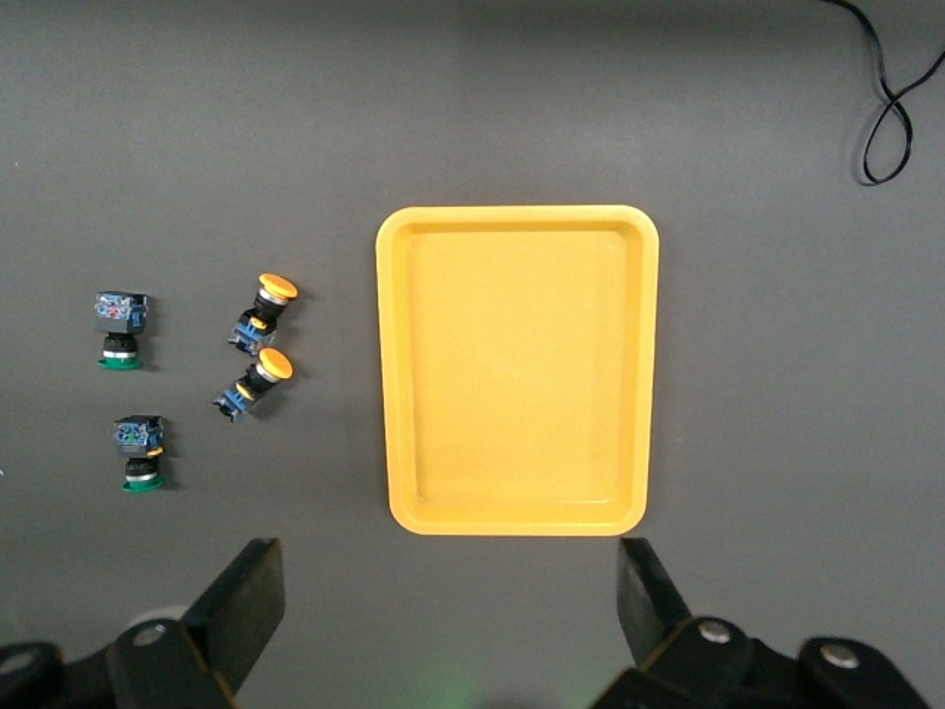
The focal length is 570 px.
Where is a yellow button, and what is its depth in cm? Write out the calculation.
Position in the image: (273, 361)
Edge pixels: (259, 351), (291, 375)
Size in the image = sqrt((291 - 259)^2 + (375 - 351)^2) = 40 px
True size ≈ 3.9 cm
Depth = focal length * true size / size in the image = 570 * 3.9 / 40 = 55.6 cm
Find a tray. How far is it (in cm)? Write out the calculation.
Position in the image: (520, 309)
Edge pixels: (517, 207), (517, 533)
Size in the image = 533 - 207 = 326 px
True size ≈ 33.3 cm
Depth = focal length * true size / size in the image = 570 * 33.3 / 326 = 58.2 cm
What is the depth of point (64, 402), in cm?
62.3
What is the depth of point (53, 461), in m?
0.638
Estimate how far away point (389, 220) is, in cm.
53.6
